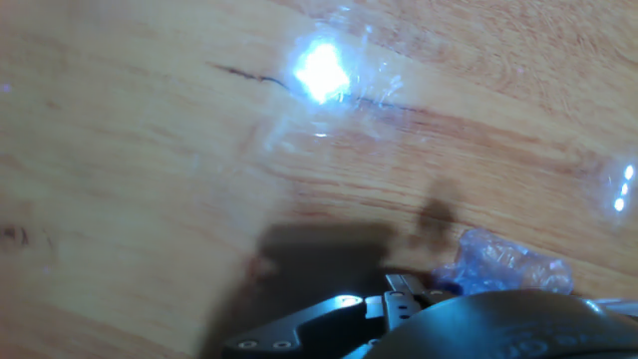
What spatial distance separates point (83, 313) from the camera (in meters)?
0.344

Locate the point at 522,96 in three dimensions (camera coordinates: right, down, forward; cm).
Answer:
(14.8, -6.4, 34.0)

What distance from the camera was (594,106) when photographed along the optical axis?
1.122 ft

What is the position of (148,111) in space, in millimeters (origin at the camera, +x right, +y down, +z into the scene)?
(-130, -52, 333)

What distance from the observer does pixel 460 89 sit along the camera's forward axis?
338 millimetres

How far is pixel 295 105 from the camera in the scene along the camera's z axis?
1.101 feet

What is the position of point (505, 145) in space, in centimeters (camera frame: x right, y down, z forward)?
(13.7, -2.7, 34.2)

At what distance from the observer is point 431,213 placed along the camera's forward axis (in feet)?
1.133

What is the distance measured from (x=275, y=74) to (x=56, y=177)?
0.179 metres

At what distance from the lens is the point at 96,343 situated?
0.347m

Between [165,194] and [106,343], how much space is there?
0.407 feet

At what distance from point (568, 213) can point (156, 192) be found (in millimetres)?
314

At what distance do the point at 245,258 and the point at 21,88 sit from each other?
205mm

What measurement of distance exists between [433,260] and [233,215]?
0.514 feet

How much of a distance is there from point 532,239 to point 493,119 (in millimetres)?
98

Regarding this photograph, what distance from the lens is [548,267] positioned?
12.73 inches

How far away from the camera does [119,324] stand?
13.61 inches

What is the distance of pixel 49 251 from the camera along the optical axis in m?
0.339
